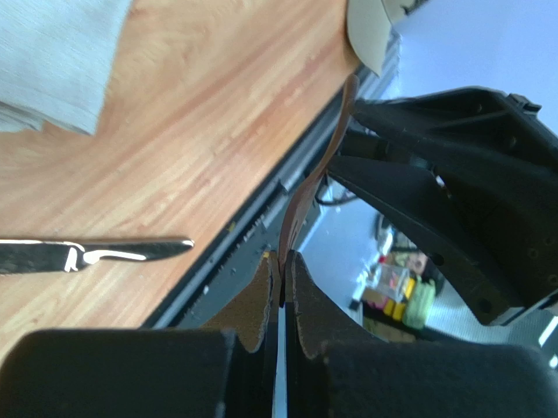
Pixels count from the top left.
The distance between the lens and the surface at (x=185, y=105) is 0.288 m.
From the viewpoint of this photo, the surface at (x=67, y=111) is 0.181 m away.
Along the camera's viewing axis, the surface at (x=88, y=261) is 0.243 m out.
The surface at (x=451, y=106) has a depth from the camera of 0.195 m.
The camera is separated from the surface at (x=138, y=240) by 0.281 m.
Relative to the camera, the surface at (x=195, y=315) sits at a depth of 0.366 m.
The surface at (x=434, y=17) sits 0.653 m from the camera.
